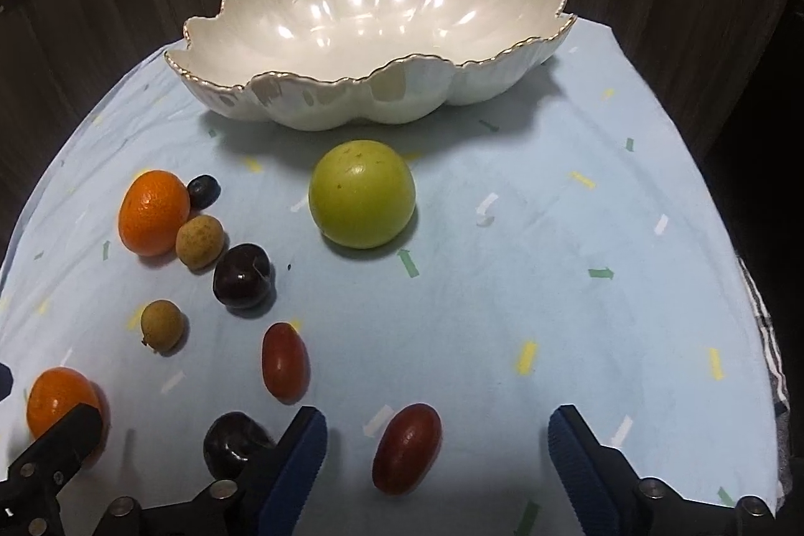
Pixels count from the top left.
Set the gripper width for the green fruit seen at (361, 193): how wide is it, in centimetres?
4.6 cm

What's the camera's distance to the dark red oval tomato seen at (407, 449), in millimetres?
121 mm

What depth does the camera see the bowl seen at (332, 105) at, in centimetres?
16.2 cm

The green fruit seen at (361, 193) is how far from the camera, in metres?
0.145 m

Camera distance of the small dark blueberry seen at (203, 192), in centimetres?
18.3 cm

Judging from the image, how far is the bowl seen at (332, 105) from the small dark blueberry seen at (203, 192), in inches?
3.6 in

